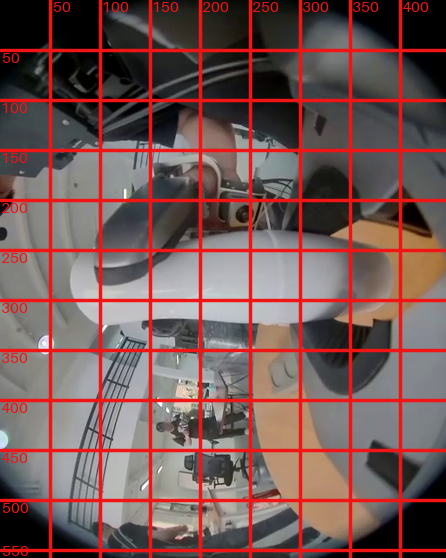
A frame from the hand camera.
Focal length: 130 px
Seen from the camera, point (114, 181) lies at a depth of 18 ft.
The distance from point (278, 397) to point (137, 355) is 21 ft.
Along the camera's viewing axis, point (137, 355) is 16 ft out.
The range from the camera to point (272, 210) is 6 ft.
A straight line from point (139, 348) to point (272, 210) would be 23 ft long.
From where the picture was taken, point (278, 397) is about 2 ft away.
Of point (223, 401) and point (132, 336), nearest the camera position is point (223, 401).
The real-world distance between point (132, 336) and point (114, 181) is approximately 28 ft.
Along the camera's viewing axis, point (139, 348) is 17 ft out.
